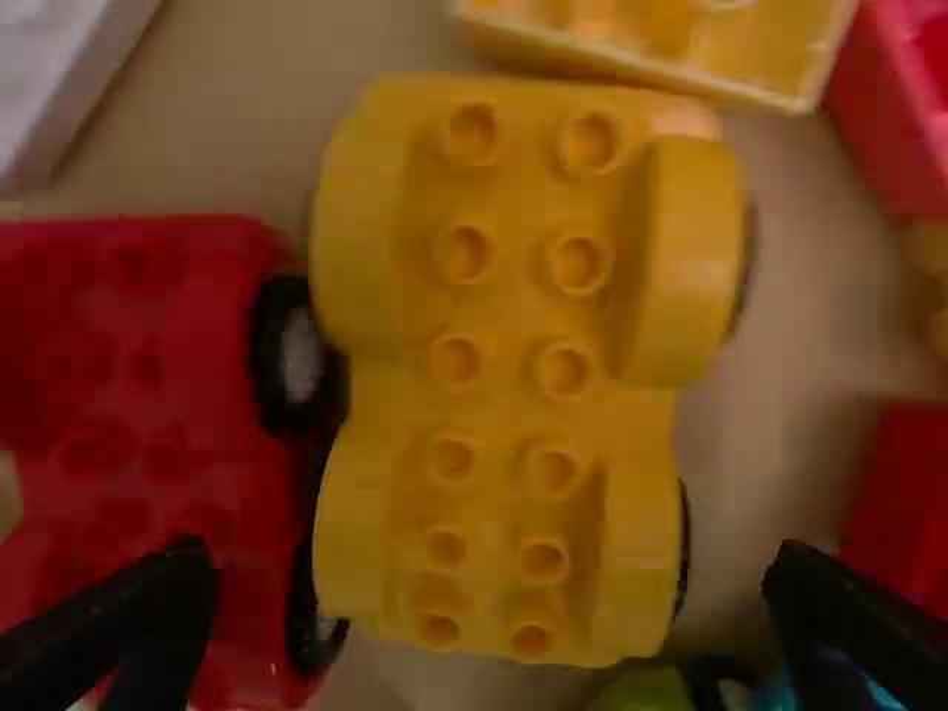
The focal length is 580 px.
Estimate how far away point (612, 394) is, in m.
0.080
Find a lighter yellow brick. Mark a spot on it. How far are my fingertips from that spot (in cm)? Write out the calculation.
Where the fingertips would meet: at (489, 571), depth ≈ 9.5 cm
Lighter yellow brick: at (651, 42), depth ≈ 7.7 cm
Forward = object depth - fingertip depth = 7.7 - 9.5 = -1.8 cm
Right of the fingertips ≈ 2.1 cm
Down from the fingertips ≈ -7.7 cm
Straight-line distance = √(forward² + right² + down²) = √((-1.8)² + 2.1² + (-7.7)²) = 8.2 cm
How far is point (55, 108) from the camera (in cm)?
9.8
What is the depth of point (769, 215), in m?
0.100
